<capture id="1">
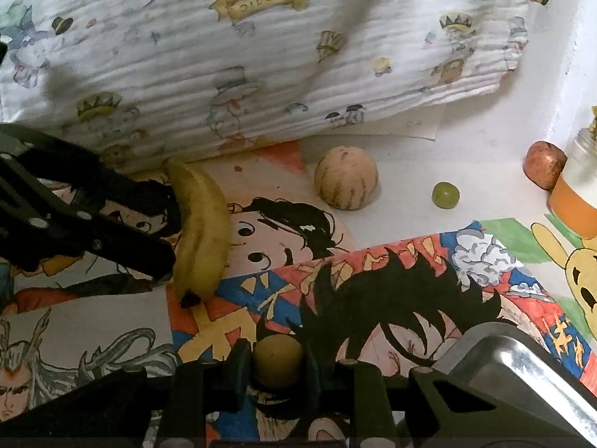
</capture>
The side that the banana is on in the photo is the left.
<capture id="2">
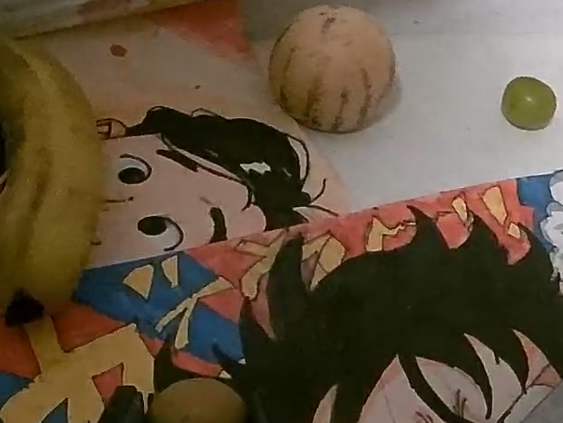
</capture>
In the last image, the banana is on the left.
